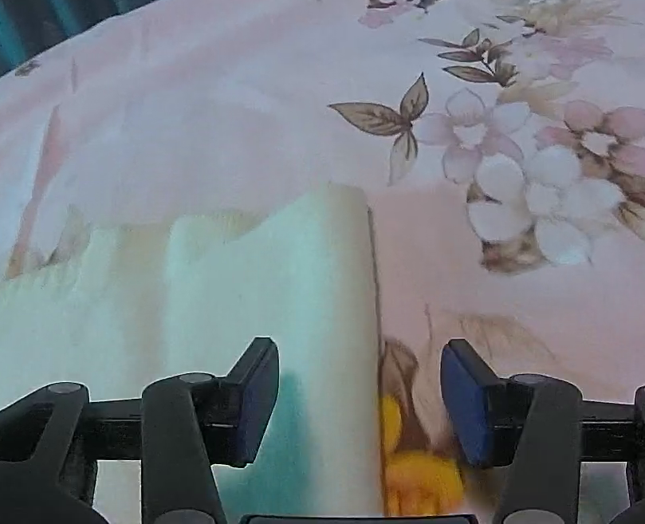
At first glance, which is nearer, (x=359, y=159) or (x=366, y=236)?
(x=366, y=236)

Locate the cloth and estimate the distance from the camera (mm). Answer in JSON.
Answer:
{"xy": [273, 297], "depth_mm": 213}

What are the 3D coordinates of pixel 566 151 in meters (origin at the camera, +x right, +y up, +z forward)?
(0.098, 0.044, 0.223)

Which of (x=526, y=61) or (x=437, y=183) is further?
(x=526, y=61)

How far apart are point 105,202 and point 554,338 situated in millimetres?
219

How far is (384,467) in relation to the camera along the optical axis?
17.0 centimetres

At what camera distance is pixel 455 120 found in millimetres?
253

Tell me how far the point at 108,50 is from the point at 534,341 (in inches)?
13.58

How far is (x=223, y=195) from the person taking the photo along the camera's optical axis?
26.6 centimetres

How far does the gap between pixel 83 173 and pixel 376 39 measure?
0.178 m

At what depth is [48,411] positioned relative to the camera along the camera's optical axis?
0.284 ft

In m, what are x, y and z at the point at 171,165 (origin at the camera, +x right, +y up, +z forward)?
(-0.076, 0.047, 0.289)

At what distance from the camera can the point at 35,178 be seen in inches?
12.49

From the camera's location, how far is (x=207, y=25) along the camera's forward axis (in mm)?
366

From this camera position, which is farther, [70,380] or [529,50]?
[529,50]

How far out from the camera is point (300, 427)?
0.173 metres

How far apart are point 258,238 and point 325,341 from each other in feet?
0.192

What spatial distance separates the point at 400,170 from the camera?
246 mm
